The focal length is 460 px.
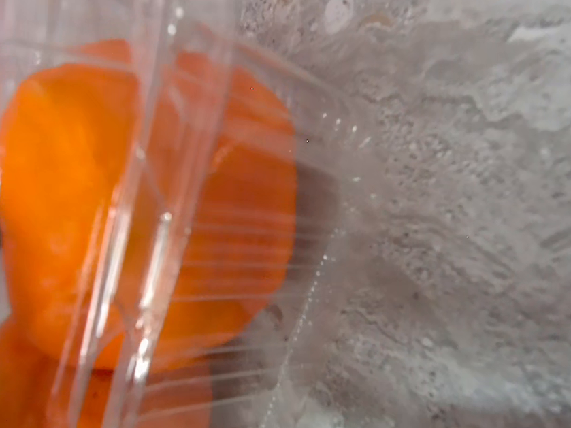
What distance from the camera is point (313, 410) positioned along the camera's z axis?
12.8 cm

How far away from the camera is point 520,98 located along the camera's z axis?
0.316 ft

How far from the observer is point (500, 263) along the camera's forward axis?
96mm

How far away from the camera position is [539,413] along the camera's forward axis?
0.09m

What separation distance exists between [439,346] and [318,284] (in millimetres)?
38

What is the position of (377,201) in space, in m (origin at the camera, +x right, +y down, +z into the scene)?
(0.023, -0.003, 0.118)

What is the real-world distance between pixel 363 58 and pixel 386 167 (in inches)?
1.13

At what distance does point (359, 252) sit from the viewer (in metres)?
0.12

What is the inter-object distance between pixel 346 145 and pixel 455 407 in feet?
0.21

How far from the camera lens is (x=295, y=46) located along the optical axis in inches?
5.65

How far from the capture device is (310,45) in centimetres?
13.9

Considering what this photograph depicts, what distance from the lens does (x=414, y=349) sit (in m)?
0.11

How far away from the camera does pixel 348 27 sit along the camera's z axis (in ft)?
0.42

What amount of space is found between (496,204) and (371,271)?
0.03 metres

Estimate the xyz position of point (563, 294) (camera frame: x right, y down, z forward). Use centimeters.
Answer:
(5.1, 1.4, 8.8)

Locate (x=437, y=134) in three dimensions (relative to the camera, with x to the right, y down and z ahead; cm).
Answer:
(3.4, -1.6, 10.8)
